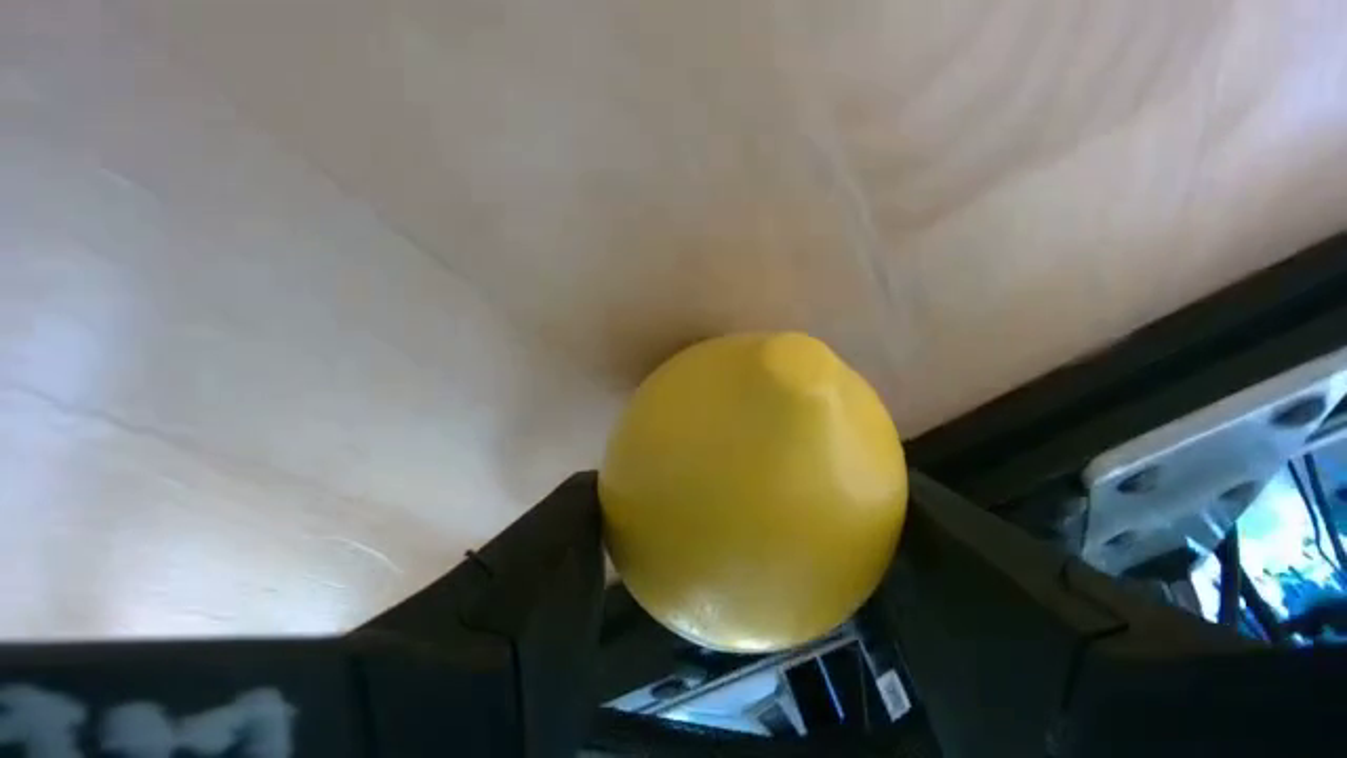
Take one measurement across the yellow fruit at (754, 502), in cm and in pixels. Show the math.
True size ≈ 4.3 cm
Edges: (734, 335), (773, 648)
Size in the image = √((773 − 734)² + (648 − 335)²) = 315 px
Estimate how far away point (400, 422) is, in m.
0.10
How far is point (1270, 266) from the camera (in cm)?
13.9
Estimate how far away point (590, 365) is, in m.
0.11
